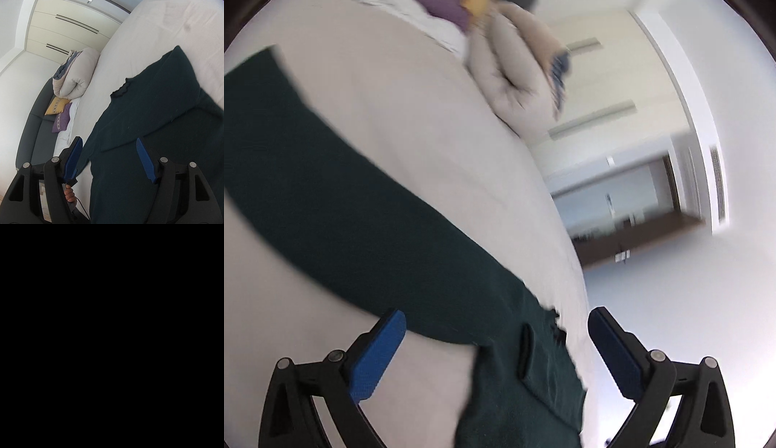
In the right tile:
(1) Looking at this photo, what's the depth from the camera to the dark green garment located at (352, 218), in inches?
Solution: 5.8 in
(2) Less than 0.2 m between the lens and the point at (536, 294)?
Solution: no
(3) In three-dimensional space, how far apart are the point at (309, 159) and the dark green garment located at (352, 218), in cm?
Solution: 6.3 cm
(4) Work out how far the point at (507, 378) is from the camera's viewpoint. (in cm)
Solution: 23.8 cm
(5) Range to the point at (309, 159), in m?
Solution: 0.123 m
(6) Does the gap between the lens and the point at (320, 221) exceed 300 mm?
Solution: no
